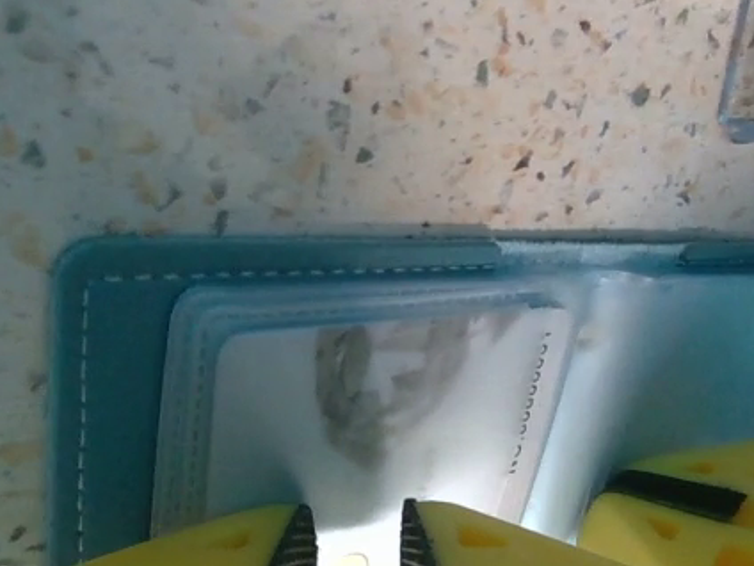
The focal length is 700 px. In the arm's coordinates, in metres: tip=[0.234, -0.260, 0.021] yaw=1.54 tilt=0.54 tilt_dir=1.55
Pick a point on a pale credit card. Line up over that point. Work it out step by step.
Pale credit card: pixel (379, 388)
Spot straight below the gripper: (336, 516)
Gap right in the picture ≈ 0.006 m
Gap up in the picture ≈ 0.019 m
Picture right, in the arm's axes = (cos(yaw), sin(yaw)) = (cos(1.54), sin(1.54)) = (0.031, 1.000)
Picture up, in the arm's axes = (-sin(yaw), cos(yaw)) = (-1.000, 0.031)
Move = gap right · picture right + gap up · picture up = 0.006 · (0.031, 1.000) + 0.019 · (-1.000, 0.031) = (-0.019, 0.007) m
Target = tip + move = (0.234, -0.260) + (-0.019, 0.007) = (0.215, -0.253) m
Length of the move = √((-0.019)² + 0.007²) = 0.02025 m
Lined up already (within 0.02 m)? 0.02025 ≥ 0.02, so no
